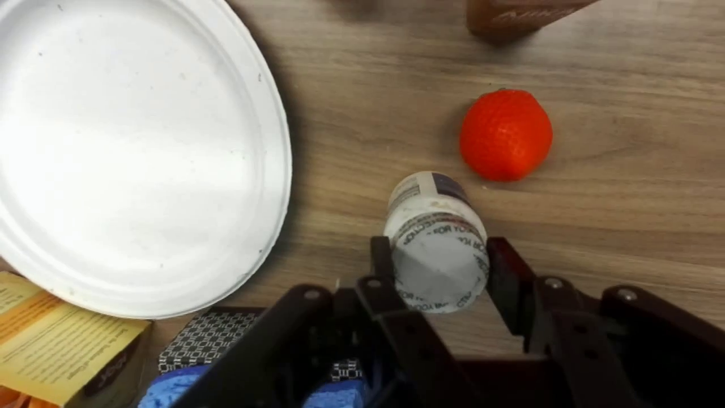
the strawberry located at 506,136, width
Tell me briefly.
The span of the strawberry located at 506,136 from edge to edge is 1.7 inches.
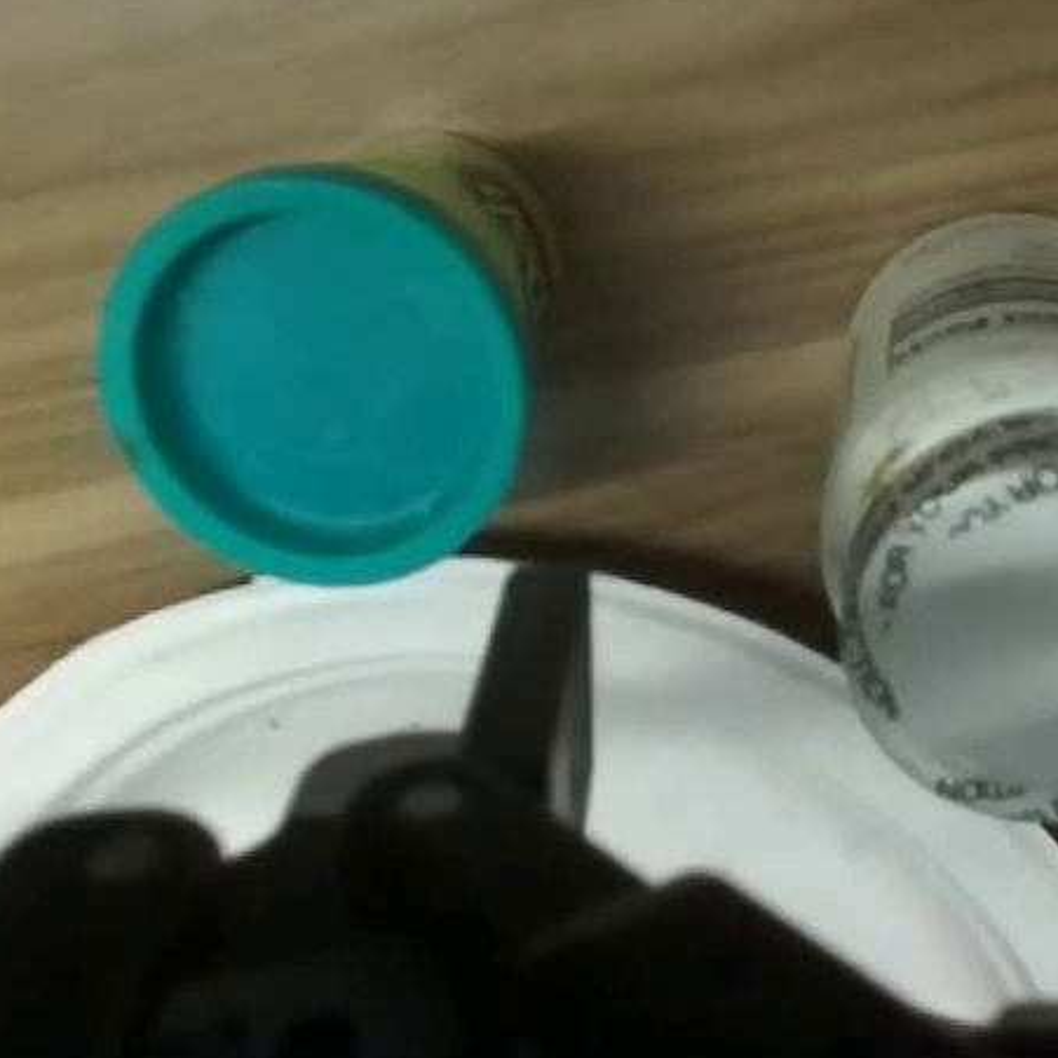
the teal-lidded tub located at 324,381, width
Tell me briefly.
The span of the teal-lidded tub located at 324,381 from edge to edge is 2.0 inches.
